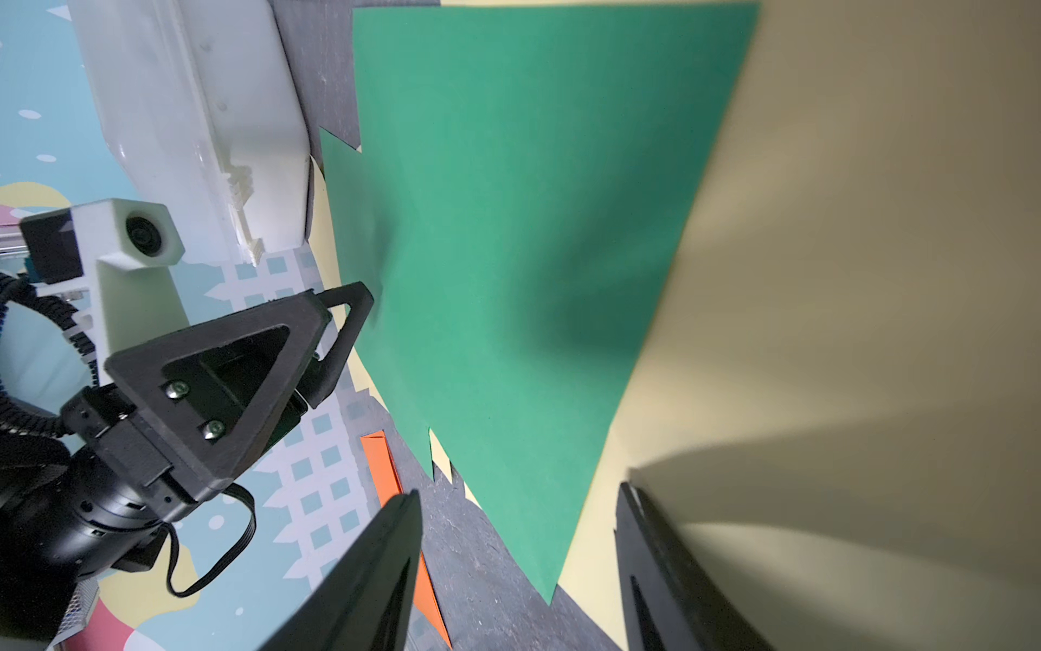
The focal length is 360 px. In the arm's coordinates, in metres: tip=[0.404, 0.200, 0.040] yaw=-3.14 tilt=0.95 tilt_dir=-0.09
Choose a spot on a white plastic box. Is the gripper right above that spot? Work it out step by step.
White plastic box: pixel (204, 129)
Where the gripper would land: (591, 472)
Error right in the image ≈ -0.329 m
Error up in the image ≈ 0.099 m
Image right, in the arm's axes = (cos(yaw), sin(yaw)) = (cos(-3.14), sin(-3.14)) = (-1.000, -0.002)
Image up, in the arm's axes = (-sin(yaw), cos(yaw)) = (0.002, -1.000)
Move = error right × image right + error up × image up = -0.329 × (-1.000, -0.002) + 0.099 × (0.002, -1.000) = (0.329, -0.098) m
Goal = tip + move = (0.404, 0.200) + (0.329, -0.098) = (0.733, 0.102) m
Distance to move = √(0.329² + (-0.098)²) = 0.343 m
Lined up (within 0.02 m)? 0.343 ≥ 0.02, so no
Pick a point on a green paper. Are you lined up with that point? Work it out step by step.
Green paper: pixel (511, 199)
Where the gripper would land: (591, 472)
Error right in the image ≈ -0.037 m
Error up in the image ≈ 0.071 m
Image right, in the arm's axes = (cos(yaw), sin(yaw)) = (cos(-3.14), sin(-3.14)) = (-1.000, -0.002)
Image up, in the arm's axes = (-sin(yaw), cos(yaw)) = (0.002, -1.000)
Move = error right × image right + error up × image up = -0.037 × (-1.000, -0.002) + 0.071 × (0.002, -1.000) = (0.037, -0.071) m
Goal = tip + move = (0.404, 0.200) + (0.037, -0.071) = (0.441, 0.129) m
Distance to move = √(0.037² + (-0.071)²) = 0.080 m
Lined up (within 0.02 m)? 0.080 ≥ 0.02, so no
